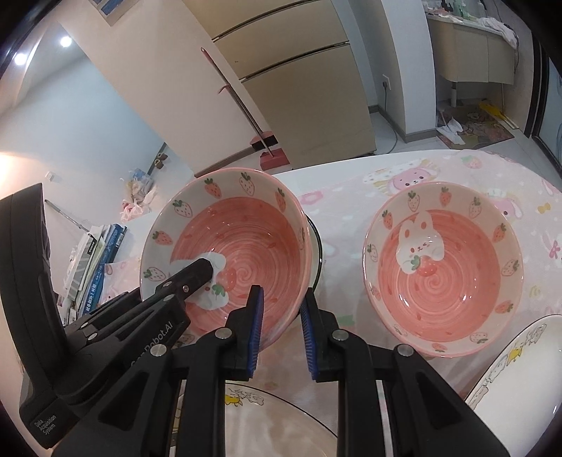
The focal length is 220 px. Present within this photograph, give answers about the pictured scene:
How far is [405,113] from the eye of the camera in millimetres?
950

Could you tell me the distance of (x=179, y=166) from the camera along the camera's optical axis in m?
2.292

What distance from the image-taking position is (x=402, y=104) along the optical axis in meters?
0.918

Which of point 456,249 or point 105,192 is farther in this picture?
point 105,192

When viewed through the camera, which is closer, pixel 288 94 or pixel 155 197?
pixel 288 94

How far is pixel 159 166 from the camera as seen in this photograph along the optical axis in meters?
2.622

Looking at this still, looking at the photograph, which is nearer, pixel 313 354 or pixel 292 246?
pixel 313 354

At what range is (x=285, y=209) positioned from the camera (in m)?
0.130

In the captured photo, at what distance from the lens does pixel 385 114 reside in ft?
4.086

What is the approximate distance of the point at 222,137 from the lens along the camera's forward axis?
1.507m

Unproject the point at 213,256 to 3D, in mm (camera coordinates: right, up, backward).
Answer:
(-55, -16, -172)

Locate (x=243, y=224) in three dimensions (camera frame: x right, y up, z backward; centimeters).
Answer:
(-2.9, 1.0, -16.6)

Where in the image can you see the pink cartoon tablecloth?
(415,179)

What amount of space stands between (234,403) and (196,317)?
9.2cm

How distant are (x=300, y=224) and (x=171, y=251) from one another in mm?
106

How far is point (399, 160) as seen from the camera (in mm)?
220

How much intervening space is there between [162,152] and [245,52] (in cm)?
291.8

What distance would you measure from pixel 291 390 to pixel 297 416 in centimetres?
3.1
